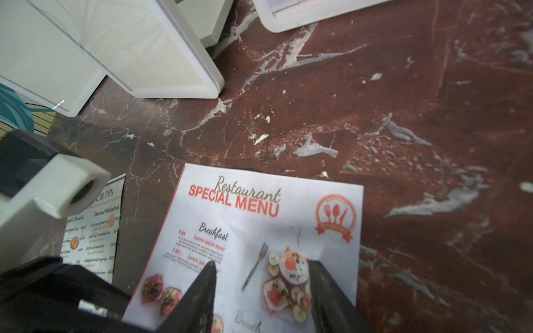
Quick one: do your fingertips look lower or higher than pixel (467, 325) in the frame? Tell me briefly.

The fingertips are higher in the frame.

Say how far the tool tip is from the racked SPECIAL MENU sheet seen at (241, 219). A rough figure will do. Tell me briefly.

Approximately 40 millimeters.

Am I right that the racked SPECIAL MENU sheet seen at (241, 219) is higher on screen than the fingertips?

Yes.

